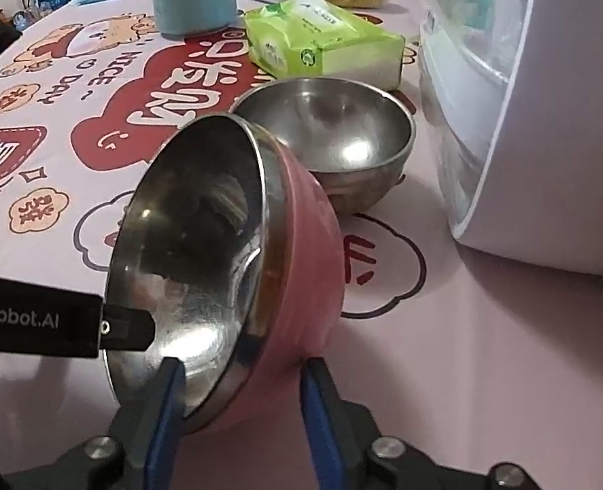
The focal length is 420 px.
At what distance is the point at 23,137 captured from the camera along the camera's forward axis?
33.6 cm

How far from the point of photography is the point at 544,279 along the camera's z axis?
228 millimetres

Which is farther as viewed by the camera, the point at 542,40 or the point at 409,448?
the point at 542,40

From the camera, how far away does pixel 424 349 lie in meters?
0.20

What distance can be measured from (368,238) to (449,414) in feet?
0.37

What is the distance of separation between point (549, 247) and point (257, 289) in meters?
0.18

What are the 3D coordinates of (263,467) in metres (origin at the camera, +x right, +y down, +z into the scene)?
(-0.014, 0.095, 0.159)

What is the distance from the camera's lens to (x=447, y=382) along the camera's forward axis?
187 millimetres

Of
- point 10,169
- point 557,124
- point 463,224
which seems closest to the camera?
point 557,124

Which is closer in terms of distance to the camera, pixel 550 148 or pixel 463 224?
pixel 550 148

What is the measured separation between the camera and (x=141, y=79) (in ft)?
1.31

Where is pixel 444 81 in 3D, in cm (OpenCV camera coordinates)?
(8.1, -8.9, 20.6)

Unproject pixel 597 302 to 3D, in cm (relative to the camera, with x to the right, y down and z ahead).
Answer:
(19.3, 3.4, 21.7)

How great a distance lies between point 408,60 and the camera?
0.43 m

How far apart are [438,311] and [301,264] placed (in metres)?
0.13

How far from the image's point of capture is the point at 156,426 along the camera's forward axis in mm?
81

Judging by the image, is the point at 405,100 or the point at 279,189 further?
the point at 405,100

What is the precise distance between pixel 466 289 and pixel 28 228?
29.2 centimetres

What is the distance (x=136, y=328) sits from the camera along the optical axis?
0.509ft

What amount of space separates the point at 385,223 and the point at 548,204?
105 mm

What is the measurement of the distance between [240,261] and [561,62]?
15.7 centimetres

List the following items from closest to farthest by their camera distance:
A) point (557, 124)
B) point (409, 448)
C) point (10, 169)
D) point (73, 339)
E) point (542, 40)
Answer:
1. point (409, 448)
2. point (73, 339)
3. point (542, 40)
4. point (557, 124)
5. point (10, 169)

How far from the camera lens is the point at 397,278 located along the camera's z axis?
0.23 m
